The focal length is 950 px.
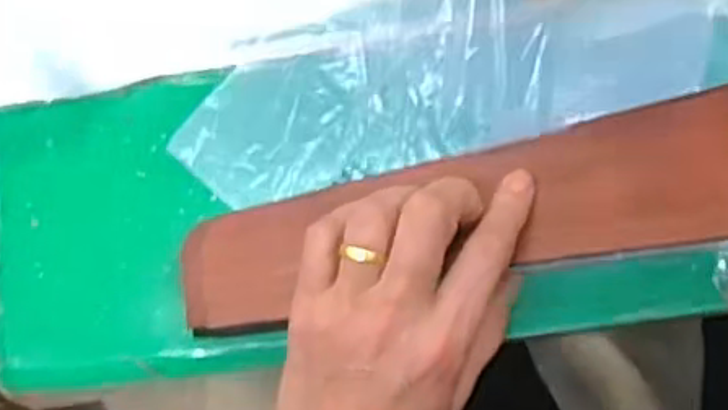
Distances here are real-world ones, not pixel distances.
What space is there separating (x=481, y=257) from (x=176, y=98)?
19.0 cm

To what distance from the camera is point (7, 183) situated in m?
0.49

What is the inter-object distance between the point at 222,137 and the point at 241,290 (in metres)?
0.08

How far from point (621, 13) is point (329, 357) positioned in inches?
8.24

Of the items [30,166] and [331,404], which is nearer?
[331,404]

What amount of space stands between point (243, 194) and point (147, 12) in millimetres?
120

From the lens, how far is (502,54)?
447mm

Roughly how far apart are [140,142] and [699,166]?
0.888ft

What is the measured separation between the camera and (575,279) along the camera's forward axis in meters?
0.46

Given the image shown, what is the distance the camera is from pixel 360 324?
1.253 ft

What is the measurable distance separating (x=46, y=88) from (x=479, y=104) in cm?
21.5

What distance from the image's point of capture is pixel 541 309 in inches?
17.97

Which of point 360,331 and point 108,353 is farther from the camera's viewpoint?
point 108,353

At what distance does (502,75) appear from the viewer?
1.474 ft

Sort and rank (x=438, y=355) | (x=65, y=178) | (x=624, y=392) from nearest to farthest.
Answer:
(x=438, y=355)
(x=65, y=178)
(x=624, y=392)

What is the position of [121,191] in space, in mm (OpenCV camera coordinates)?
(-121, -7, 480)

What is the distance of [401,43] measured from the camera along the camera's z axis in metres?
0.46

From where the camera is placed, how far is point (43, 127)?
0.49 metres

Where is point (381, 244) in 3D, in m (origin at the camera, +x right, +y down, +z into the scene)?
(0.007, 0.016, 0.382)

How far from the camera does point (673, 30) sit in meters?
0.44

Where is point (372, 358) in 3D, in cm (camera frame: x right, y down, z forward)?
(0.4, 6.2, 38.2)

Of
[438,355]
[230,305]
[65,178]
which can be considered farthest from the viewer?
[65,178]
